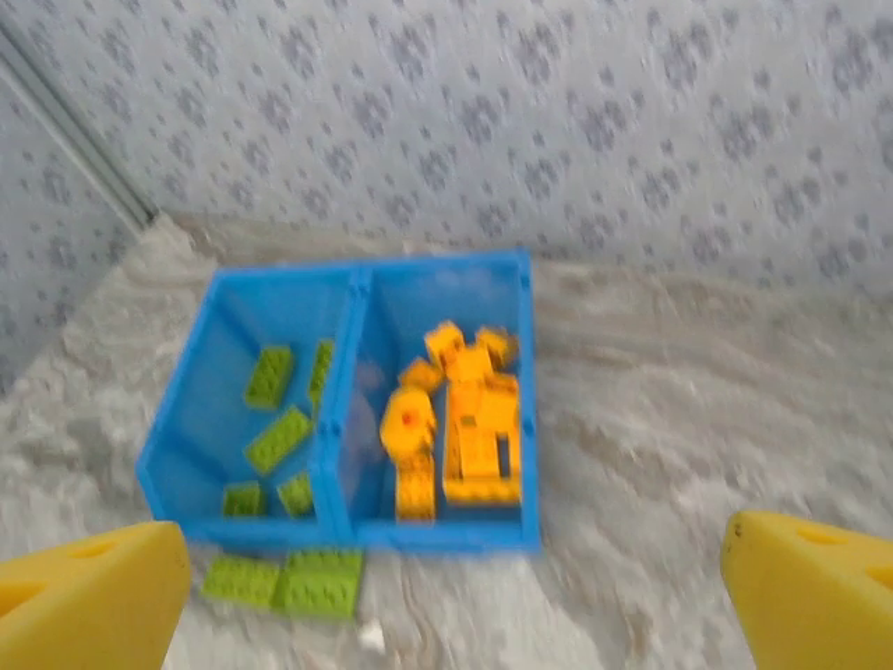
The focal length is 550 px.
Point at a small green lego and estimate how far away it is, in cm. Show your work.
Location: (274, 369)
Edge pixels: (258, 408), (283, 346)
Apparent span = √((283 - 258)² + (408 - 346)²) = 67 px
Physical span ≈ 7.0 cm
Depth = focal length · physical span / apparent span = 550 · 7.0 / 67 = 57.5 cm
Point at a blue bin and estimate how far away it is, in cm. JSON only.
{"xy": [377, 307], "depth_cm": 50.4}
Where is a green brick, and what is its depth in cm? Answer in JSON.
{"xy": [296, 494], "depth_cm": 48.7}
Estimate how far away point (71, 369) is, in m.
0.639
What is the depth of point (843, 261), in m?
0.519
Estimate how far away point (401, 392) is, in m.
0.503
